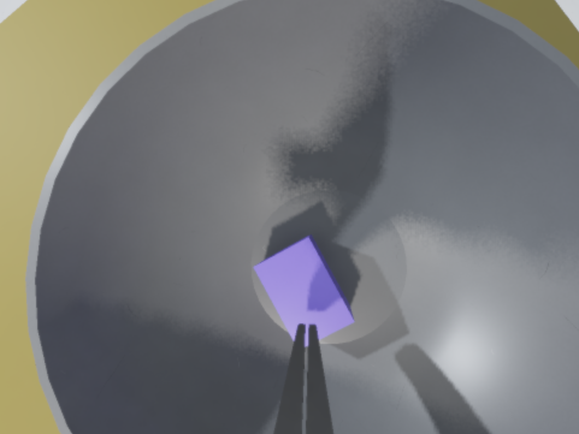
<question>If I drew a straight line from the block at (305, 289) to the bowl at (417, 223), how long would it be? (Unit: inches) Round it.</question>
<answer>2 inches.</answer>
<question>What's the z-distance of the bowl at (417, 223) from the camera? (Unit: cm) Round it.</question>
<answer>14 centimeters.</answer>
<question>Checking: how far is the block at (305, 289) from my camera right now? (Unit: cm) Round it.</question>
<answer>12 centimeters.</answer>
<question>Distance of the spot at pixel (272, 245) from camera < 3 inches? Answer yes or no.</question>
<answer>No.</answer>
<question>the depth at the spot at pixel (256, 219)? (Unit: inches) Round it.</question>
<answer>6 inches.</answer>
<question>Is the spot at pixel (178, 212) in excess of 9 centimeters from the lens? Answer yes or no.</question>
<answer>Yes.</answer>
